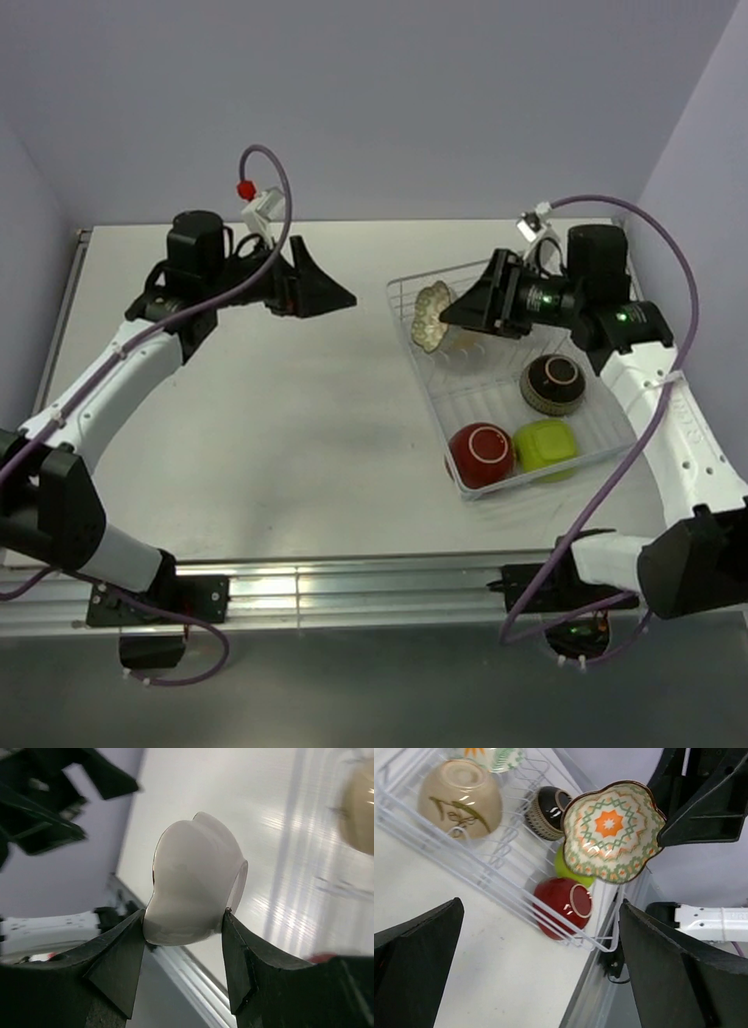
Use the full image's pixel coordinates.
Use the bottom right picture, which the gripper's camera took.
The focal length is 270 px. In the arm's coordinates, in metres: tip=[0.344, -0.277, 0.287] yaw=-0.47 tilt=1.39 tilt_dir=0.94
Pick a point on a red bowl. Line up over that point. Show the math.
Red bowl: pixel (561, 905)
Going straight down, the gripper lands at: (404, 959)
Error right in the image ≈ 0.197 m
Error up in the image ≈ 0.099 m
Image right, in the arm's axes = (cos(yaw), sin(yaw)) = (cos(-0.47), sin(-0.47)) = (0.892, -0.453)
Image up, in the arm's axes = (-sin(yaw), cos(yaw)) = (0.453, 0.892)
Move = error right · image right + error up · image up = 0.197 · (0.892, -0.453) + 0.099 · (0.453, 0.892) = (0.221, -0.001) m
New position = tip + move = (0.344, -0.277) + (0.221, -0.001) = (0.565, -0.278) m
Distance to move = √(0.221² + (-0.001)²) = 0.221 m
Already lined up (within 0.02 m)? 0.221 ≥ 0.02, so no
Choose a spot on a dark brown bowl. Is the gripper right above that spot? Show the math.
Dark brown bowl: pixel (549, 811)
Going straight down, the gripper lands at: (404, 959)
Error right in the image ≈ 0.167 m
Error up in the image ≈ 0.273 m
Image right, in the arm's axes = (cos(yaw), sin(yaw)) = (cos(-0.47), sin(-0.47)) = (0.892, -0.453)
Image up, in the arm's axes = (-sin(yaw), cos(yaw)) = (0.453, 0.892)
Move = error right · image right + error up · image up = 0.167 · (0.892, -0.453) + 0.273 · (0.453, 0.892) = (0.273, 0.168) m
New position = tip + move = (0.344, -0.277) + (0.273, 0.168) = (0.617, -0.109) m
Distance to move = √(0.273² + 0.168²) = 0.321 m
Lined up (within 0.02 m)? 0.321 ≥ 0.02, so no
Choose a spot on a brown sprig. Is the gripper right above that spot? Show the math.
Brown sprig: pixel (459, 797)
Going straight down, the gripper lands at: (404, 959)
Error right in the image ≈ -0.007 m, after correcting for the viewing angle (in raw pixels, the point is right of the landing spot)
Error up in the image ≈ 0.181 m
Image right, in the arm's axes = (cos(yaw), sin(yaw)) = (cos(-0.47), sin(-0.47)) = (0.892, -0.453)
Image up, in the arm's axes = (-sin(yaw), cos(yaw)) = (0.453, 0.892)
Move = error right · image right + error up · image up = -0.007 · (0.892, -0.453) + 0.181 · (0.453, 0.892) = (0.076, 0.165) m
New position = tip + move = (0.344, -0.277) + (0.076, 0.165) = (0.420, -0.112) m
Distance to move = √(0.076² + 0.165²) = 0.182 m
Lined up (within 0.02 m)? 0.182 ≥ 0.02, so no
